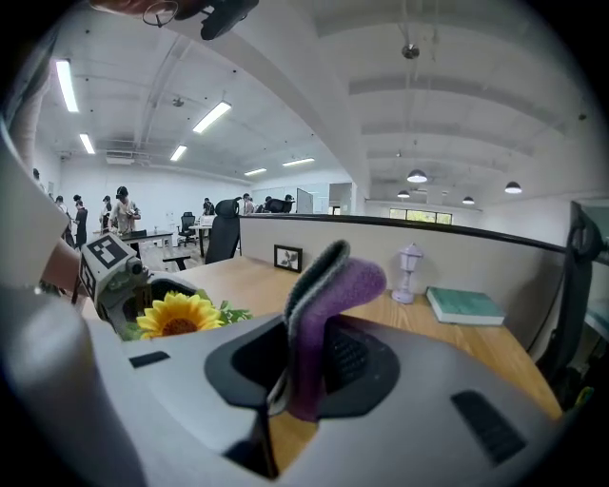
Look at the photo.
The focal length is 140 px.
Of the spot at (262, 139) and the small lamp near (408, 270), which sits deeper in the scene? The spot at (262, 139)
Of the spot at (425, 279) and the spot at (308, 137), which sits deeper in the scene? The spot at (308, 137)
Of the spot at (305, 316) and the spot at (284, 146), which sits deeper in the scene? The spot at (284, 146)
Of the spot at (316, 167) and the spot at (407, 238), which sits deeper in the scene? The spot at (316, 167)
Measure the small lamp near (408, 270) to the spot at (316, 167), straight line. 17.6 ft
